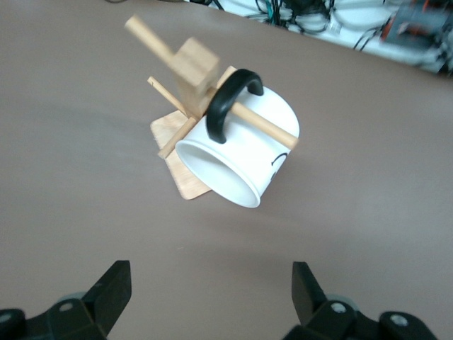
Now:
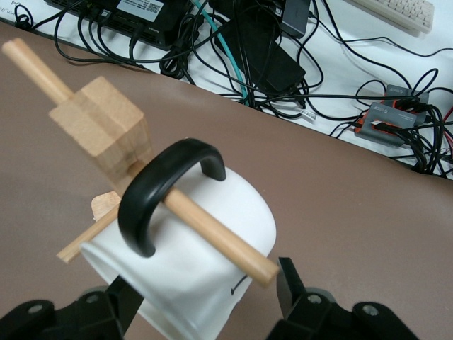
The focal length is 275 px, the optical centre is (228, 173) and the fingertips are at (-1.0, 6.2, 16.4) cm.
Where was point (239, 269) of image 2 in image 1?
[278, 144]
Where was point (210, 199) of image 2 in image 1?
[254, 108]
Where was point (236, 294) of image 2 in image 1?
[274, 166]
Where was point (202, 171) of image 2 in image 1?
[247, 90]
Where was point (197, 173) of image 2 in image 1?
[244, 92]
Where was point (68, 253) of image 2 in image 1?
[164, 152]
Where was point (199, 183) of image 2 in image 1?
[247, 98]
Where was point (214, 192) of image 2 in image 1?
[257, 103]
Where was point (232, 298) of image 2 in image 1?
[272, 168]
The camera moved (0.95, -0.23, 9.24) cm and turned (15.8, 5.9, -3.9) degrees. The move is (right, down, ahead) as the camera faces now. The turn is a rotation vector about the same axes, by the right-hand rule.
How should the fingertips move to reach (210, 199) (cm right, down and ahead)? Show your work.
Match in image 1: (254, 108)
Lens distortion: small
With the camera's turn undone = (254, 108) rotated by (-15.8, -5.9, 3.9) degrees = (227, 186)
Disparity in x = 227 - 210 = 17 px
Pixels from centre = 227 - 228 = -1 px
Depth = (focal length × move right - pixels from centre × move ahead) / disparity = (275 × 0.95 - (-1) × 9.24) / 17 = (261.25 - (-9.24)) / 17 = 270.49 / 17 = 15.9 cm
Right of the camera = (x - centre x) × depth / focal length = (210 - 228) × 15.9 / 275 = -1.0 cm
Down from the camera = (y - centre y) × depth / focal length = (199 - 173) × 15.9 / 275 = 1.5 cm
Offset = (right, down, depth) - fingertips = (-1.0, 1.5, 15.9) - (-1.0, 6.2, 16.4) = (0.0, -4.7, -0.5) cm
Would closing now pinch that exact spot? no
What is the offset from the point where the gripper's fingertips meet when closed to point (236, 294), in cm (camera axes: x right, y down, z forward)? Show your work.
Match in image 1: (274, 166)
Lens distortion: small
With the camera's turn undone = (274, 166) rotated by (-15.8, -5.9, 3.9) degrees = (244, 245)
Disparity in y = 245 - 294 = -49 px
Pixels from centre = 245 - 173 = 72 px
Depth = (focal length × move down - pixels from centre × move ahead) / disparity = (275 × (-0.23) - 72 × 9.24) / (-49) = (-63.25 - 665.28) / (-49) = -728.53 / (-49) = 14.9 cm
Right of the camera = (x - centre x) × depth / focal length = (236 - 228) × 14.9 / 275 = 0.4 cm
Down from the camera = (y - centre y) × depth / focal length = (294 - 173) × 14.9 / 275 = 6.6 cm
Offset = (right, down, depth) - fingertips = (0.4, 6.6, 14.9) - (-1.0, 6.2, 16.4) = (1.4, 0.4, -1.5) cm
Would closing now pinch that exact spot? yes
